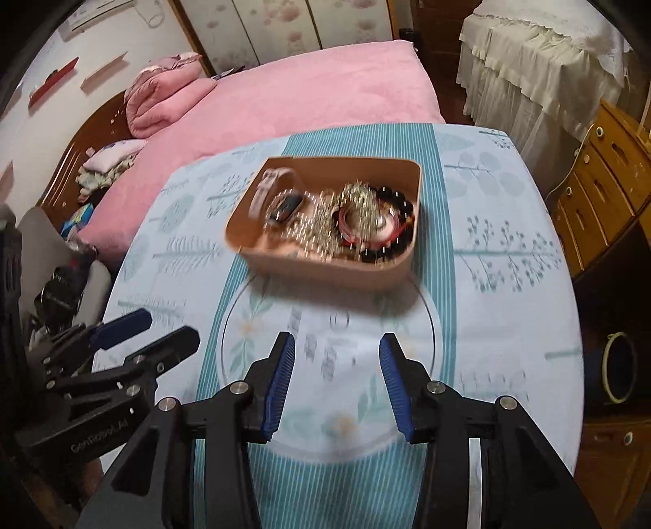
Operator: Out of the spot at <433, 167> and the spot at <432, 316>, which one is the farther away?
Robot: The spot at <433, 167>
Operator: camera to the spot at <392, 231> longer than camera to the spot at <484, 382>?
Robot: Yes
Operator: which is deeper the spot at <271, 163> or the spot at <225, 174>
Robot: The spot at <225, 174>
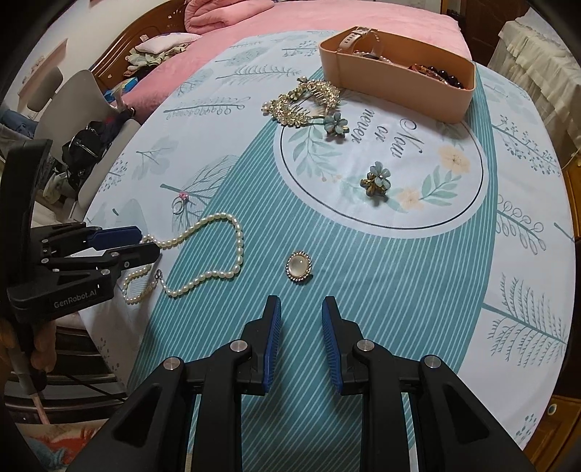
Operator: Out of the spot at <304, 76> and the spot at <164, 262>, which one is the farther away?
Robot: The spot at <304, 76>
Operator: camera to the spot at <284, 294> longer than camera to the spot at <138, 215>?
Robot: No
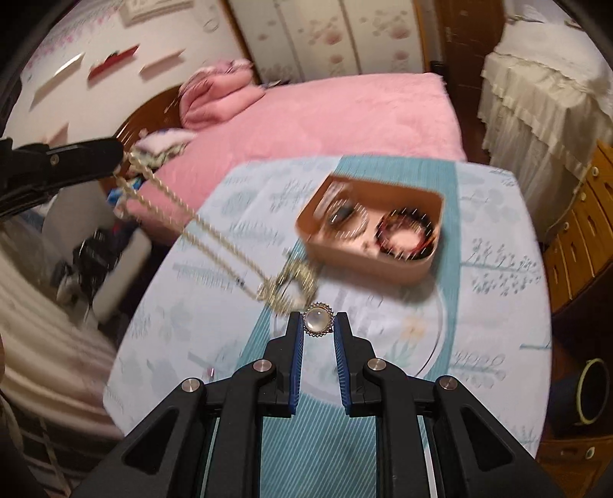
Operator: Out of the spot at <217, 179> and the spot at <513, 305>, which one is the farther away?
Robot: The spot at <217, 179>
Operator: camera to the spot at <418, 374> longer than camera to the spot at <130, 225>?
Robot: No
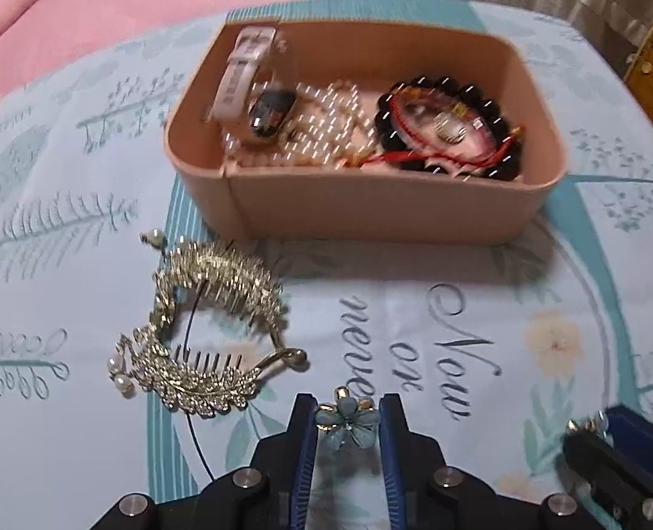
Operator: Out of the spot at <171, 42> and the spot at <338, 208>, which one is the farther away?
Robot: The spot at <171, 42>
